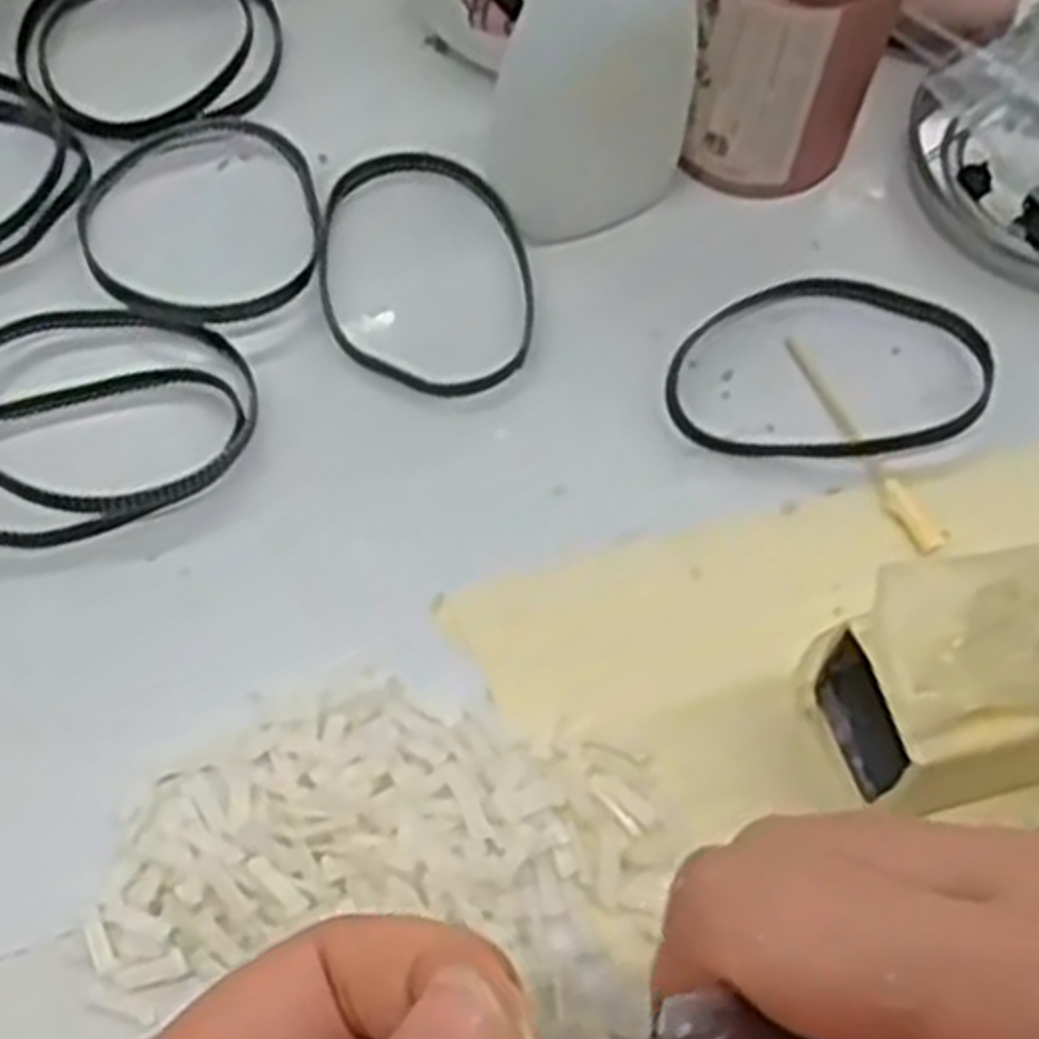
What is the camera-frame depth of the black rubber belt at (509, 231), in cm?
32.3
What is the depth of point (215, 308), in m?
0.326
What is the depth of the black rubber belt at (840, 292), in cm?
31.1
